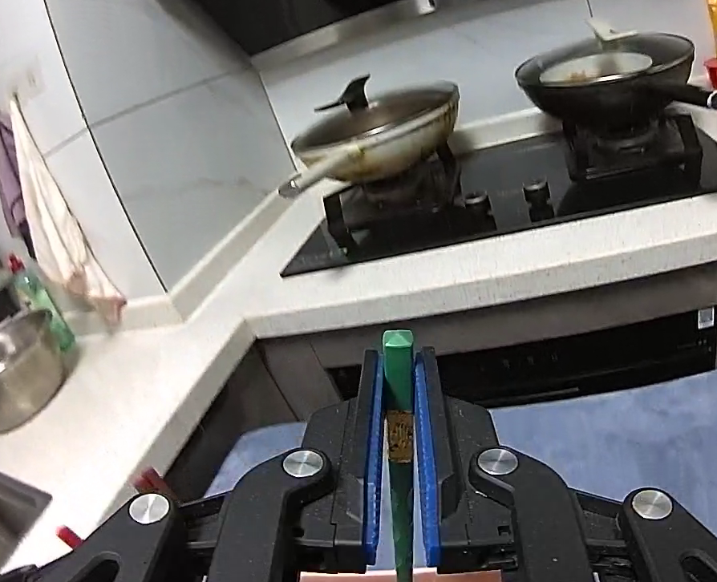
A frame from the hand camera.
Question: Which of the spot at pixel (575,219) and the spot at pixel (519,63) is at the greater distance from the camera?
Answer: The spot at pixel (519,63).

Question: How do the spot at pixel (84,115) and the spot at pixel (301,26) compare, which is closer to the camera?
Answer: The spot at pixel (84,115).

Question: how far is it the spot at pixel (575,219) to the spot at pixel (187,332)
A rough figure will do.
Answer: Approx. 61 centimetres.

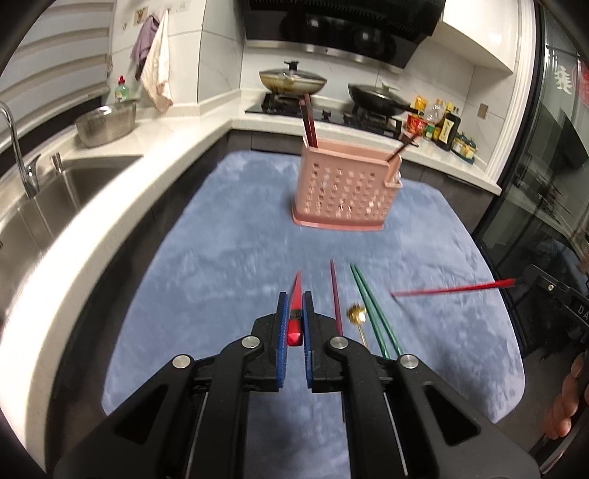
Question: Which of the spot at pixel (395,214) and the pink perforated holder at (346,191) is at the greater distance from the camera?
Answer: The spot at pixel (395,214).

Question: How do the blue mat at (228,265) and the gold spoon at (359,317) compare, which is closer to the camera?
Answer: The gold spoon.

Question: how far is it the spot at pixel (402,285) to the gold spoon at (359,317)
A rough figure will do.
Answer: Approx. 11 centimetres.

